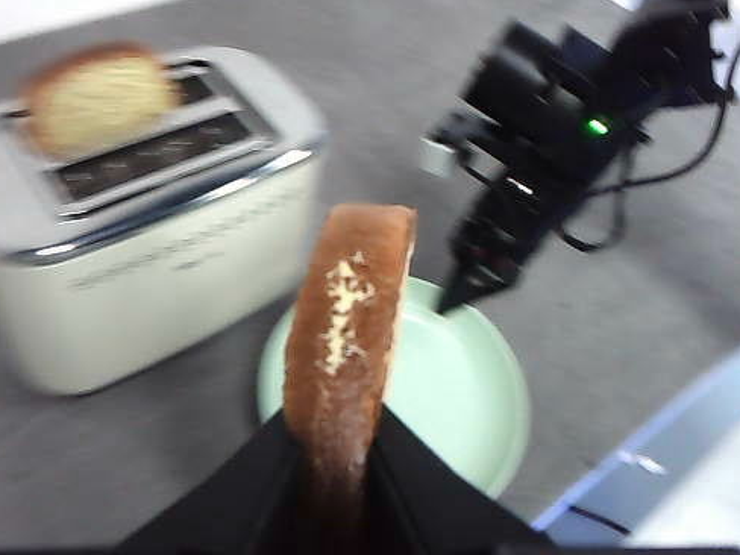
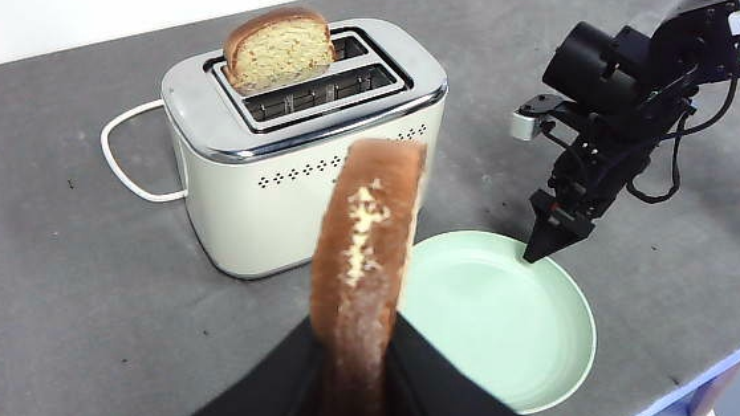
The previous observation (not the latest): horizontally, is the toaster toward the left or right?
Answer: Left
